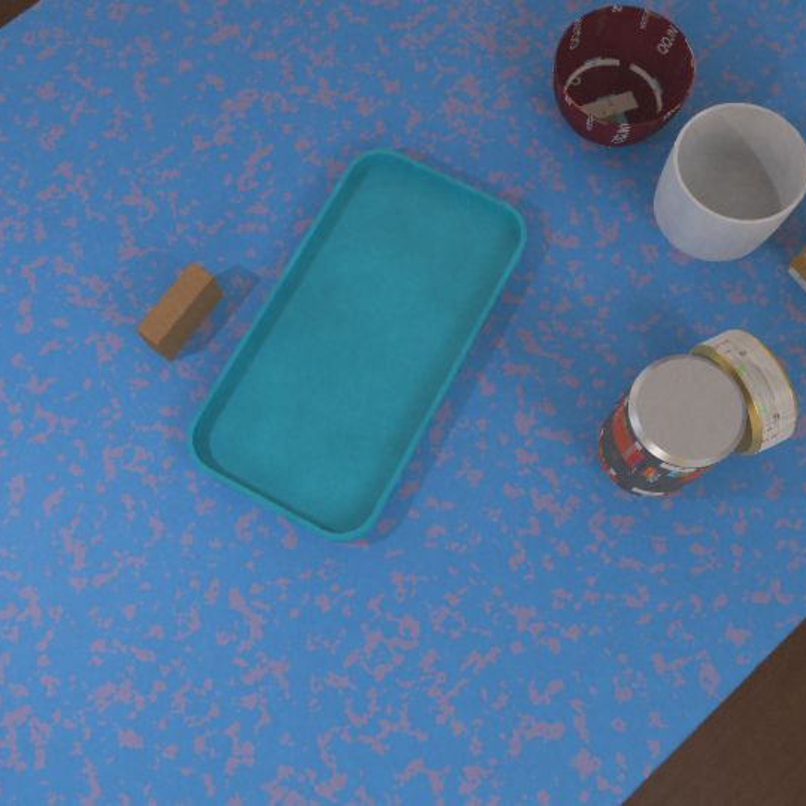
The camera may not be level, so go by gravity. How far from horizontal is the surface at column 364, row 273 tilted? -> roughly 0 degrees
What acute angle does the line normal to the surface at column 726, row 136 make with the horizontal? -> roughly 2 degrees
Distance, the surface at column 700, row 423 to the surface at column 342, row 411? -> roughly 25.6 cm
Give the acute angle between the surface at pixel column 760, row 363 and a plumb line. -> roughly 81 degrees
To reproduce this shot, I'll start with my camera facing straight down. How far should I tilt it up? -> roughly 16 degrees
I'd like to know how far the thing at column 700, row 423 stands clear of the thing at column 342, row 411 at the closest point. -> roughly 11.2 cm
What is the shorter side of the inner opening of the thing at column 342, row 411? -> roughly 14.5 cm
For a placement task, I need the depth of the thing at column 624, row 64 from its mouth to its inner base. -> roughly 5.3 cm
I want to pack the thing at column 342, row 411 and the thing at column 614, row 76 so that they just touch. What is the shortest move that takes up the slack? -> roughly 8.1 cm
